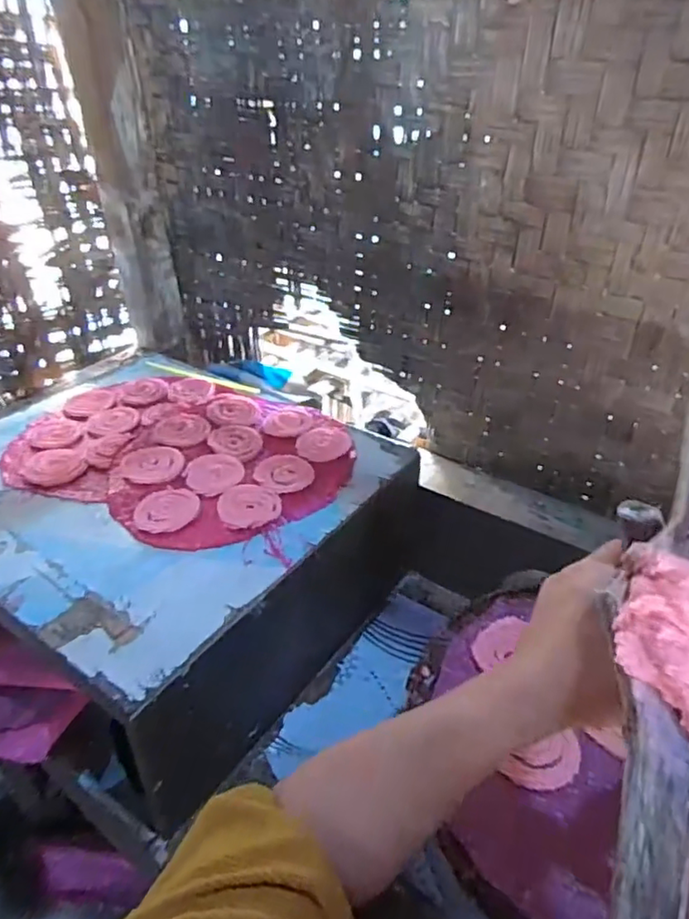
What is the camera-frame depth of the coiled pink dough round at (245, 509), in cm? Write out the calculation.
Edges: (216, 506), (282, 506)
Physical span across the view ≈ 8.4 cm
Apparent span = 282 - 216 = 66 px
Focal length ≈ 600 px
Depth = focal length * physical span / apparent span = 600 * 8.4 / 66 = 76.4 cm
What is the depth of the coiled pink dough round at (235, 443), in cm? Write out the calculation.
Edges: (210, 432), (261, 450)
Physical span across the view ≈ 8.1 cm
Apparent span = sqrt((261 - 210)^2 + (450 - 432)^2) = 54 px
Depth = focal length * physical span / apparent span = 600 * 8.1 / 54 = 90.0 cm
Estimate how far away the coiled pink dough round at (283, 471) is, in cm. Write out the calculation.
Edges: (252, 474), (314, 474)
Physical span across the view ≈ 8.7 cm
Apparent span = 314 - 252 = 62 px
Depth = focal length * physical span / apparent span = 600 * 8.7 / 62 = 84.2 cm
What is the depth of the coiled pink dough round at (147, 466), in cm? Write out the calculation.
Edges: (118, 468), (185, 463)
Physical span across the view ≈ 9.4 cm
Apparent span = sqrt((185 - 118)^2 + (468 - 463)^2) = 67 px
Depth = focal length * physical span / apparent span = 600 * 9.4 / 67 = 84.2 cm
